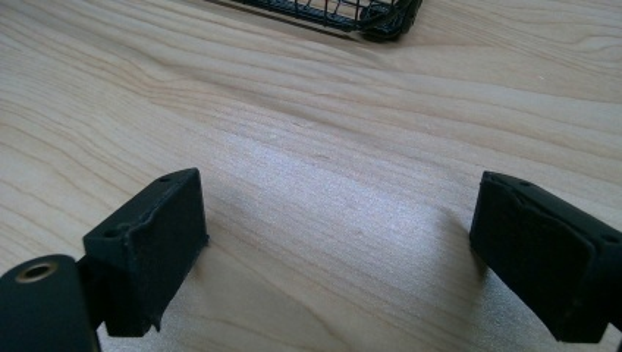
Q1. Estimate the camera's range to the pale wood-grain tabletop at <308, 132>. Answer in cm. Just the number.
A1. 11.7

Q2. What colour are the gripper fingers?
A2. Black

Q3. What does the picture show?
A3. A pale wood-grain surface seen between two dark gripper fingers, with part of a black mesh object at the top edge.

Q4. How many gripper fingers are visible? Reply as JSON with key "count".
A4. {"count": 2}

